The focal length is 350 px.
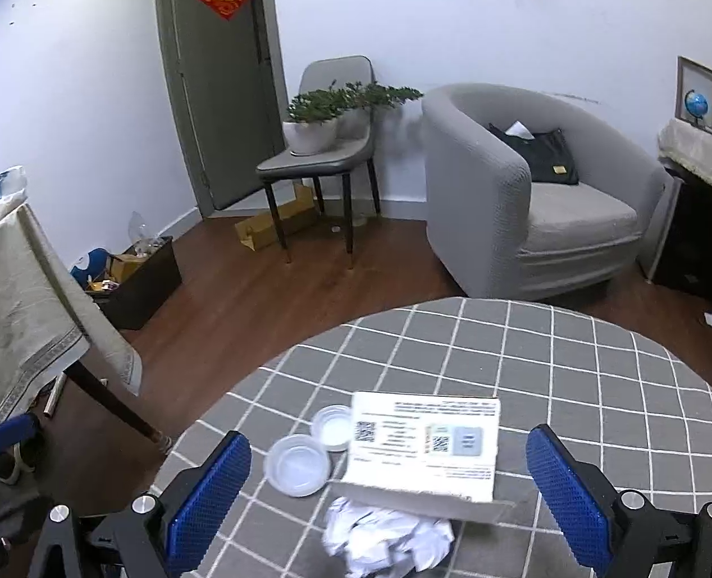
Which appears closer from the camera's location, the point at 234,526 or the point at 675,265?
the point at 234,526

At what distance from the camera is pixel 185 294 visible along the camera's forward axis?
1440mm

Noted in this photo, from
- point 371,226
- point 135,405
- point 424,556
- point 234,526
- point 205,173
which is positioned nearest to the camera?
point 424,556

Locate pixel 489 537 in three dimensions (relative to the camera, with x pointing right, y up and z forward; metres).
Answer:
(0.070, -0.132, 0.139)

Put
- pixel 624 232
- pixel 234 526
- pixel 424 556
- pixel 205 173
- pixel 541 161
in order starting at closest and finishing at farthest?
pixel 424 556
pixel 234 526
pixel 624 232
pixel 541 161
pixel 205 173

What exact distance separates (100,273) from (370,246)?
1.26 m

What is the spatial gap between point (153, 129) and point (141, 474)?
75.43 inches

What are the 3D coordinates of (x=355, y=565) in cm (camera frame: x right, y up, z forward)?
(-0.3, -12.2, 11.7)

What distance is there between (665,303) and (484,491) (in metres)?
1.42

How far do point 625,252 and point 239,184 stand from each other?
239.8cm

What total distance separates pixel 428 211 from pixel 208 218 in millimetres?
1688

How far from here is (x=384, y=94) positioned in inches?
46.57

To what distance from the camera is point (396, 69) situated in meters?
1.27

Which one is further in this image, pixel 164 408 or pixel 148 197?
pixel 148 197

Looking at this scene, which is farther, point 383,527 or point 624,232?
point 624,232

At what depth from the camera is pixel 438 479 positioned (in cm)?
14.3

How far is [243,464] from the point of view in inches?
3.92

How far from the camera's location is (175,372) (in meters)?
1.03

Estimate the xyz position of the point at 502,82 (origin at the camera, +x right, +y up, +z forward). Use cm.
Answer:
(56.7, 87.2, 113.6)

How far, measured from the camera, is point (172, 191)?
1.97 meters

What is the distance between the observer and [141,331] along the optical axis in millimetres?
1261

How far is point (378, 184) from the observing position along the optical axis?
165.8 centimetres

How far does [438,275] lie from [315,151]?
2.236 feet
